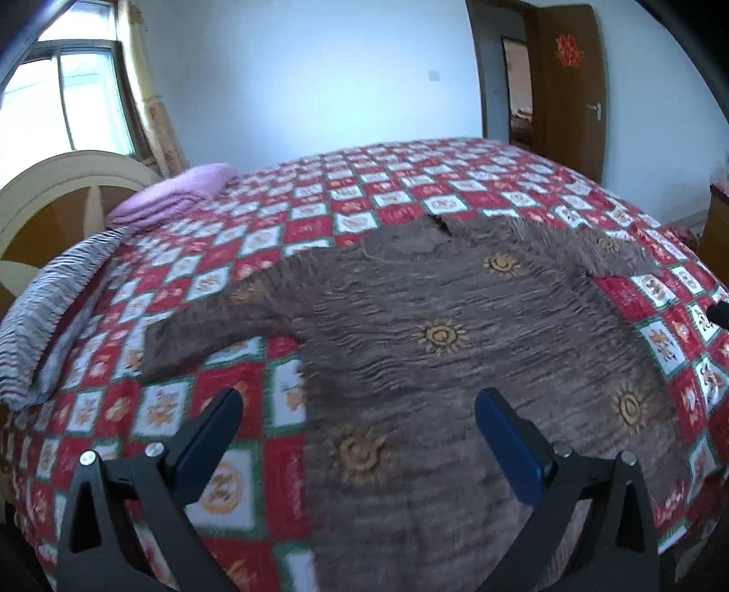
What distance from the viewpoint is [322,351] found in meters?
0.278

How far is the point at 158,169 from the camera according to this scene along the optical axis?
3.871 feet

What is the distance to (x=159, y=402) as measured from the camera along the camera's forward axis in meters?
0.257

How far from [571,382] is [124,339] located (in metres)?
0.625

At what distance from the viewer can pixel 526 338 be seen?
0.819ft

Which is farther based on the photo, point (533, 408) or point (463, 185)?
point (463, 185)

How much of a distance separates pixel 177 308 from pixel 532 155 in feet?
4.080

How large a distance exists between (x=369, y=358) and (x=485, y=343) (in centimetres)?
11.8

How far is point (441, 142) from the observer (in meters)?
1.114

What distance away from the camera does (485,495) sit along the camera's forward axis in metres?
0.156

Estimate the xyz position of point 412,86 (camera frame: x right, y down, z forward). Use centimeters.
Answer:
(44.2, -176.2, 163.7)

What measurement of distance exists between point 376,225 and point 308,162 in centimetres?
80.1

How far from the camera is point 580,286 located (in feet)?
0.908

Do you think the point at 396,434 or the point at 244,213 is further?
the point at 244,213

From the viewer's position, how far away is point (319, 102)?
1.645m

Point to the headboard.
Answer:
(59, 182)

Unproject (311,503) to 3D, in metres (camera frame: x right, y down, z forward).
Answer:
(-0.033, 0.147, 0.173)

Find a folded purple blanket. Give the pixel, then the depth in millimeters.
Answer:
(173, 196), 810 millimeters
